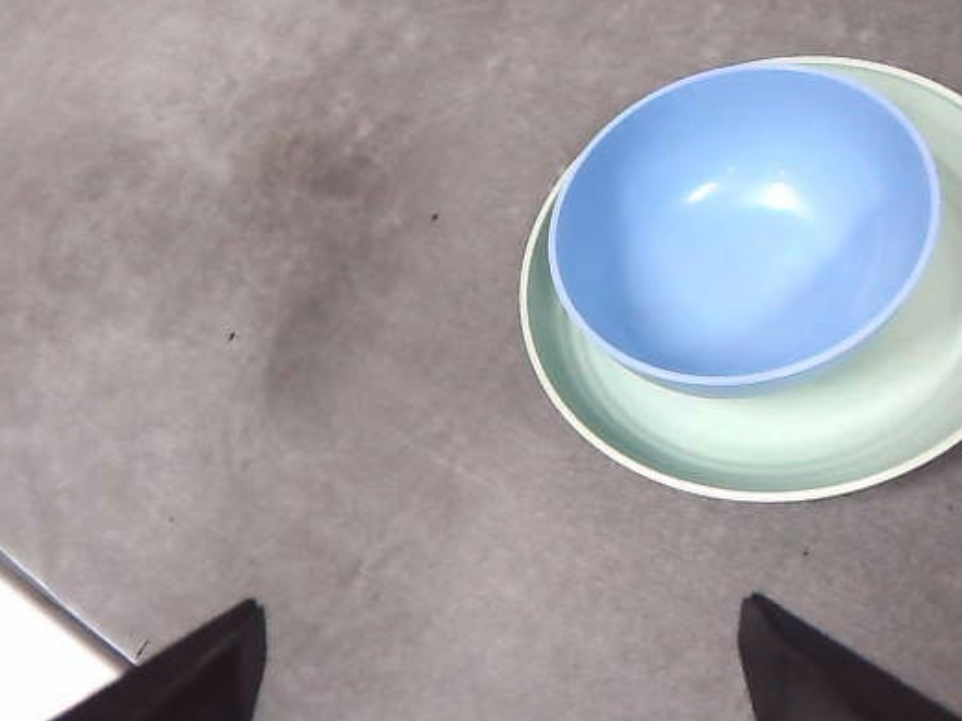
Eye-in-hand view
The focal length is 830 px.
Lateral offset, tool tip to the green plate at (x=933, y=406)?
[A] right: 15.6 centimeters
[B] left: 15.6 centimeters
A
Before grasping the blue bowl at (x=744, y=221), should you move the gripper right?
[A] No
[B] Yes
B
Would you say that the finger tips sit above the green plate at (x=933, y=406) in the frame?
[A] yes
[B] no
B
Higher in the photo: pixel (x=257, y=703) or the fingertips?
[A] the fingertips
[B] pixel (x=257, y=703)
A
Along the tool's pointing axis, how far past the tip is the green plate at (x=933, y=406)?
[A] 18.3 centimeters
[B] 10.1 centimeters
A
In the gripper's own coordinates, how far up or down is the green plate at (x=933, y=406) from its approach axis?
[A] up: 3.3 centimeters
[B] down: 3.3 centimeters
B
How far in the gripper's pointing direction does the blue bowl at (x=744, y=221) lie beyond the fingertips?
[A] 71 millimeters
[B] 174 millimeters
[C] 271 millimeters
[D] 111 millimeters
C
